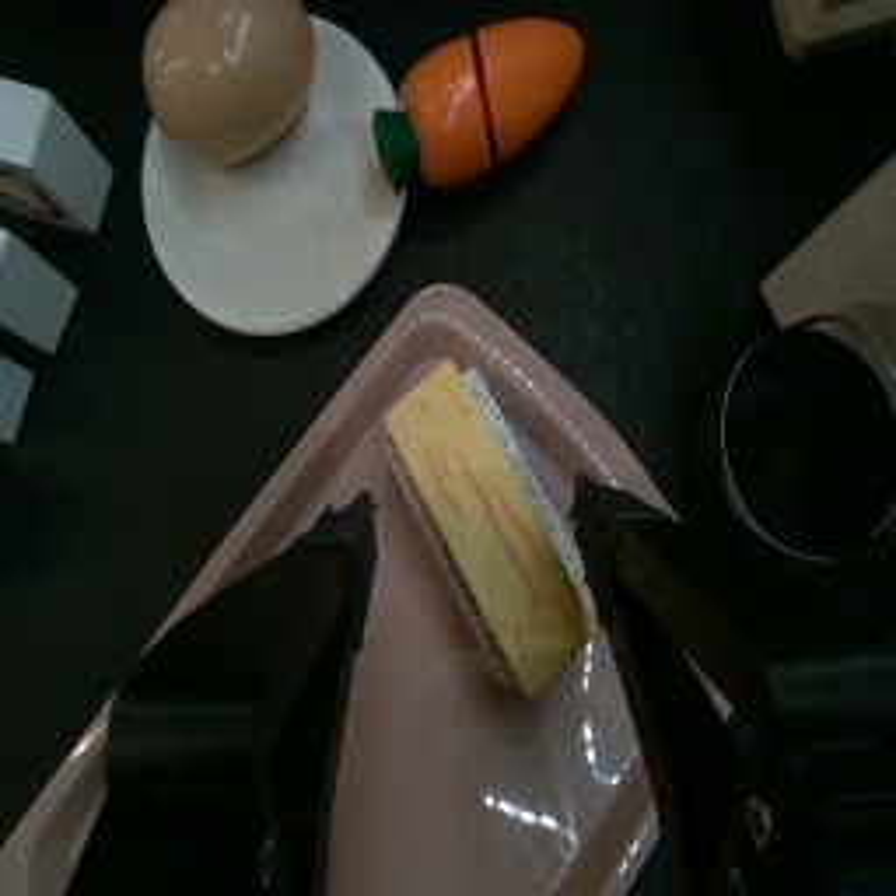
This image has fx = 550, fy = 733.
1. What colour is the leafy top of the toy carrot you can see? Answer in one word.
Green
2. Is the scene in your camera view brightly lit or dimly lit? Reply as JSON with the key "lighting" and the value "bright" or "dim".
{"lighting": "dim"}
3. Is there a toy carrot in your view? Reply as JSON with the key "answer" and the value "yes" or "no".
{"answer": "yes"}
